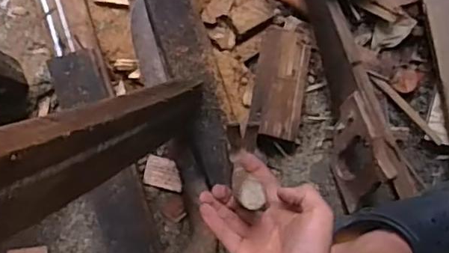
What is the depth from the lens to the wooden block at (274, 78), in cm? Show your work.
Opposite edges: (289, 28), (271, 139)
Actual size parallel to the image plane: about 14.9 cm
Size in pixels = sqrt((289 - 271)^2 + (139 - 28)^2) = 112 px
Focal length: about 570 px
Depth = focal length * actual size / size in pixels = 570 * 14.9 / 112 = 75.8 cm
